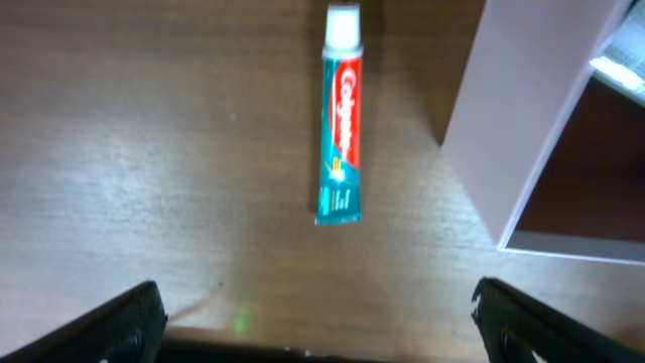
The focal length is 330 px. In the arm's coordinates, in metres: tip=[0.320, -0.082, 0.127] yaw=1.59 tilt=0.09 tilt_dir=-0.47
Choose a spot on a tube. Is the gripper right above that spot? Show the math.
Tube: at (340, 126)
Spot straight below the gripper: (331, 137)
Error right in the picture ≈ 0.005 m
Error up in the picture ≈ 0.007 m
Picture right, in the arm's axes = (cos(yaw), sin(yaw)) = (cos(1.59), sin(1.59)) = (-0.019, 1.000)
Picture up, in the arm's axes = (-sin(yaw), cos(yaw)) = (-1.000, -0.019)
Move = error right · picture right + error up · picture up = 0.005 · (-0.019, 1.000) + 0.007 · (-1.000, -0.019) = (-0.007, 0.005) m
Target = tip + move = (0.320, -0.082) + (-0.007, 0.005) = (0.313, -0.077) m
Distance to move = √((-0.007)² + 0.005²) = 0.009 m
Lined up (within 0.02 m)? 0.009 < 0.02, so yes
